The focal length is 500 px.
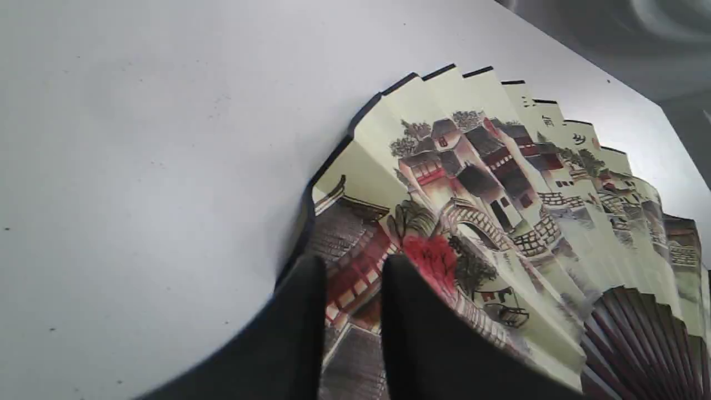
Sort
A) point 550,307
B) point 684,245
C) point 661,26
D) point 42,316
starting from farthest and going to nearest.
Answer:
point 661,26 → point 684,245 → point 550,307 → point 42,316

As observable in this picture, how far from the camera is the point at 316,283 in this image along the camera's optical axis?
100 millimetres

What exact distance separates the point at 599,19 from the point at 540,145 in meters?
1.360

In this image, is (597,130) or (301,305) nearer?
(301,305)

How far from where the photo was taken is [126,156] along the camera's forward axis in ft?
0.630

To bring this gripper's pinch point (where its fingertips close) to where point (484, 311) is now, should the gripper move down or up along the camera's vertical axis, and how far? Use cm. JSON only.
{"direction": "down", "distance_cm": 4.7}

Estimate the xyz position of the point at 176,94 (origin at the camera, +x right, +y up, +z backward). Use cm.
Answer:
(-7.7, 3.4, -22.3)

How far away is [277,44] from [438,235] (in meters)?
0.140

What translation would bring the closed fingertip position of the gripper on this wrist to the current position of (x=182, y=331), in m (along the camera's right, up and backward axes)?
(-0.058, -0.025, -0.049)

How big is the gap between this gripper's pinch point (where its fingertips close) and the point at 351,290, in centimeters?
10.1

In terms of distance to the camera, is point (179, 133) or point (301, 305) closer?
point (301, 305)

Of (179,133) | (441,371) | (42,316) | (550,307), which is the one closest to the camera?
(441,371)

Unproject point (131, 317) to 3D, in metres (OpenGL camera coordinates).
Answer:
(-0.071, -0.048, -0.164)

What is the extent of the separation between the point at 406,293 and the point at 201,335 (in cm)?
10.6

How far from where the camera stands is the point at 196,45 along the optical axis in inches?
9.69

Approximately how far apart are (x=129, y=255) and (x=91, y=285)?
0.052 feet

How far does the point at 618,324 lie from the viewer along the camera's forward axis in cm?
34.1

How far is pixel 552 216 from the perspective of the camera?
367mm

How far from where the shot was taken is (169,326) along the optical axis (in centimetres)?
16.9

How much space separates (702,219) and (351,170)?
0.597 metres

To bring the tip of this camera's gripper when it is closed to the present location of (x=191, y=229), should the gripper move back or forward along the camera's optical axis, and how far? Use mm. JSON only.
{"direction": "forward", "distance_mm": 71}

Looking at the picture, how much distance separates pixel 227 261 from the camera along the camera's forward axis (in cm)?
19.5

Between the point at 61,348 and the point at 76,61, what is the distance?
0.112m

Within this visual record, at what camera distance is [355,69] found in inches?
12.66

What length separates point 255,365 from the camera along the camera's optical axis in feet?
0.228

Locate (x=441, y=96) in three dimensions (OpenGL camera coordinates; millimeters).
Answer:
(67, 54, -363)

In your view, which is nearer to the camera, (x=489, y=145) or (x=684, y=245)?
(x=489, y=145)
